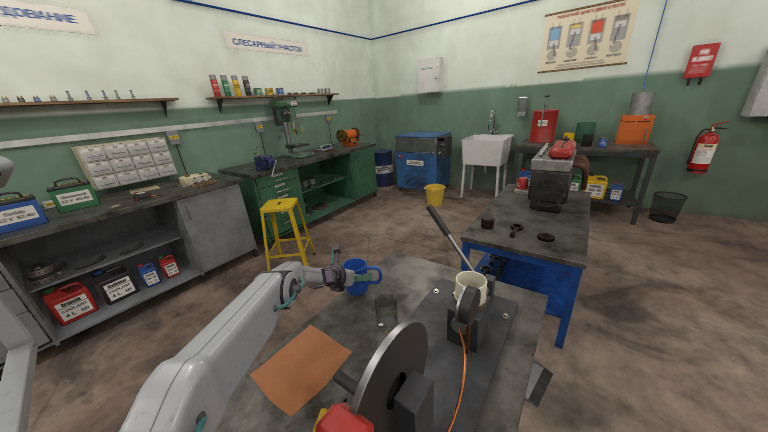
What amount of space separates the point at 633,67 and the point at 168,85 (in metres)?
4.775

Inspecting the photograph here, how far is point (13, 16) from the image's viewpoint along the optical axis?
1.804 metres

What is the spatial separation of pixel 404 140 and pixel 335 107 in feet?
3.927

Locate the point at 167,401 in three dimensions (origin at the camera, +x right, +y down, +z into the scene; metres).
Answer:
(-0.194, 0.166, 0.241)

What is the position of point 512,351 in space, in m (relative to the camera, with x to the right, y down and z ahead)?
(0.331, 0.349, 0.695)

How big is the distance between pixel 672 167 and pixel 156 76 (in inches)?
212.51

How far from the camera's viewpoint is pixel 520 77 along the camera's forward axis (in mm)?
3563

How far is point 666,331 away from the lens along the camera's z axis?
1.654 m

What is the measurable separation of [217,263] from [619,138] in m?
4.344

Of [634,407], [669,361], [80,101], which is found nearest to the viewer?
[634,407]

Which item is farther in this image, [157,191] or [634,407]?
[157,191]

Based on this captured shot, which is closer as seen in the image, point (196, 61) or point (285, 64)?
point (196, 61)

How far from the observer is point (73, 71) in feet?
6.743

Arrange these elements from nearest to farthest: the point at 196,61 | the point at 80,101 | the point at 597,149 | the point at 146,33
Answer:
the point at 80,101 → the point at 146,33 → the point at 196,61 → the point at 597,149

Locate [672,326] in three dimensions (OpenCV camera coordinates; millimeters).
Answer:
(1803, 690, 1685)

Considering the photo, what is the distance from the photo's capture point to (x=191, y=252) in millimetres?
2380

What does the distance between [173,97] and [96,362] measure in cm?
224.1

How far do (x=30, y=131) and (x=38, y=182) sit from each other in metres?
0.367

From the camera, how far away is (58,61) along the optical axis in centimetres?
199.0

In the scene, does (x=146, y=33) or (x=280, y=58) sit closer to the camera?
(x=146, y=33)

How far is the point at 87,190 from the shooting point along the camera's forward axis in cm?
196.1

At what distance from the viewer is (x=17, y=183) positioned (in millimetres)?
1938

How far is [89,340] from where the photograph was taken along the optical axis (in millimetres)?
1917
